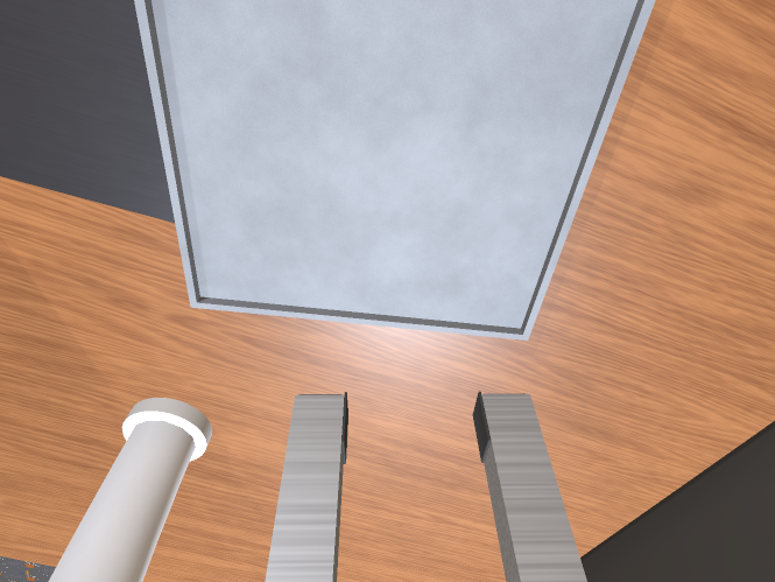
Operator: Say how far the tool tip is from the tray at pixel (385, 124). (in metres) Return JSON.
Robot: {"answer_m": 0.224}
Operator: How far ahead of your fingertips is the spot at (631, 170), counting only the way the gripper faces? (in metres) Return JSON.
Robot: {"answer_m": 0.215}
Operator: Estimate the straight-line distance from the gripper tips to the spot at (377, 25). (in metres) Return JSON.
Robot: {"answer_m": 0.236}
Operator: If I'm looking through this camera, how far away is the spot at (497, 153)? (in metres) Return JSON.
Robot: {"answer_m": 0.311}
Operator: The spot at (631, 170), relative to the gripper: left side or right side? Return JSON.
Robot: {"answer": "right"}
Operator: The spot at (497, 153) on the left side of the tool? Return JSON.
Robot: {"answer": false}
